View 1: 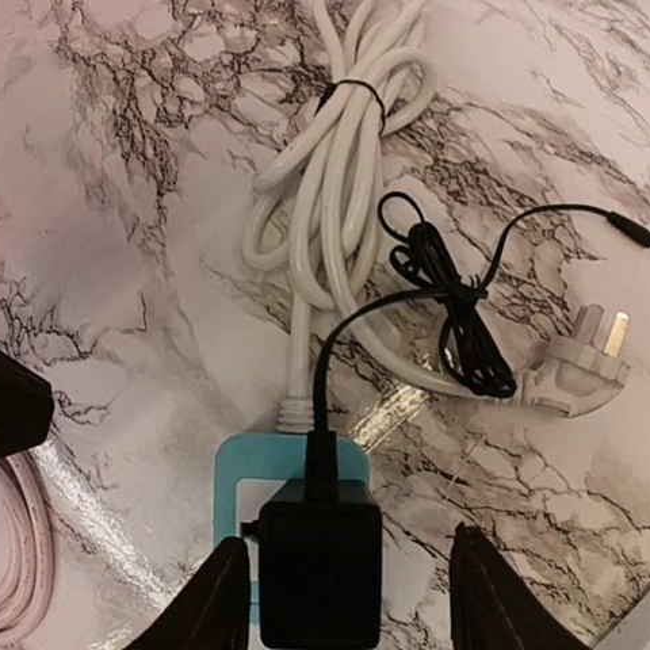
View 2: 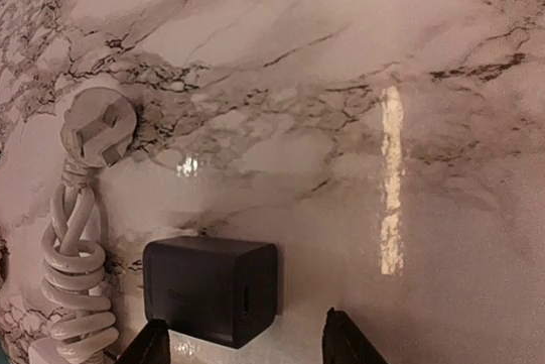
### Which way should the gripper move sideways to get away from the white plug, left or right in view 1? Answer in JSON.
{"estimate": "left"}

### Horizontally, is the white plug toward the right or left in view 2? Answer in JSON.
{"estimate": "left"}

